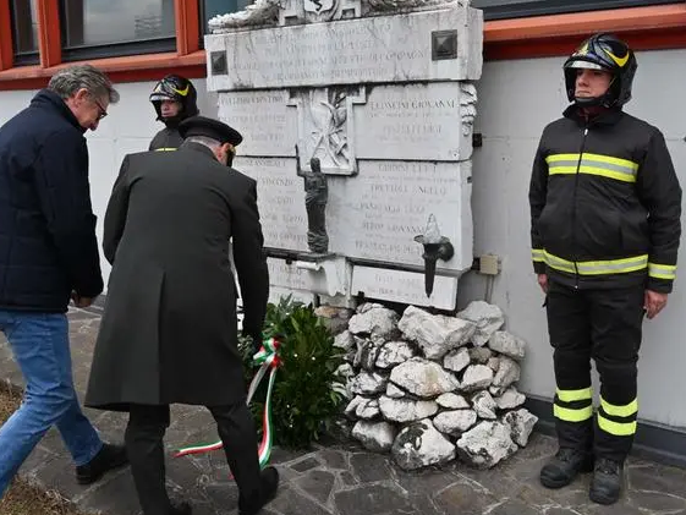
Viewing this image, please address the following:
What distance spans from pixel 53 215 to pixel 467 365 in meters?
2.20

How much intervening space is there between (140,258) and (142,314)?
213 mm

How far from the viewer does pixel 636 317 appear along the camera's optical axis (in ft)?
10.4

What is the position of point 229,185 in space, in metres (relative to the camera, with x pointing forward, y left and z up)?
(2.90, 0.45, 0.29)

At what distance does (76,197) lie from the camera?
3104mm

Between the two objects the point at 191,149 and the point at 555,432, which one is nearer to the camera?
the point at 191,149

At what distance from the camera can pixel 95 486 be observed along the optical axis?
146 inches

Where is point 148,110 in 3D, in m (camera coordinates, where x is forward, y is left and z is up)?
(6.02, 1.58, 1.20)

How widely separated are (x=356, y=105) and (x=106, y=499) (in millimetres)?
2443

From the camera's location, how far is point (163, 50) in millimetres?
6059

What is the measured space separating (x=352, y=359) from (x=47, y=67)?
174 inches

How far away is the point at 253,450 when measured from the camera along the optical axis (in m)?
3.17

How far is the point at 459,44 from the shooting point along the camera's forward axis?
373 cm

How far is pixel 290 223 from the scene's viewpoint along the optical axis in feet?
15.7

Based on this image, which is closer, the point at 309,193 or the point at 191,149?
the point at 191,149

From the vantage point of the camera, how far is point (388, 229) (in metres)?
4.30

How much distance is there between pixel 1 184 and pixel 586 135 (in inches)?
98.0

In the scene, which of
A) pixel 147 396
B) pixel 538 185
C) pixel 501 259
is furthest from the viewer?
pixel 501 259

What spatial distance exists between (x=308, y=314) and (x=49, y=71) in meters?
4.16

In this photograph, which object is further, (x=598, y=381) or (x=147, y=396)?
(x=598, y=381)

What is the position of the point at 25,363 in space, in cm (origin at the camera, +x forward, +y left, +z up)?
(320, 133, -44)

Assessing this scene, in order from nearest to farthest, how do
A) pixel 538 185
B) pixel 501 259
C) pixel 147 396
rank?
1. pixel 147 396
2. pixel 538 185
3. pixel 501 259

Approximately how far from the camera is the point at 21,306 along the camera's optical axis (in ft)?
10.2
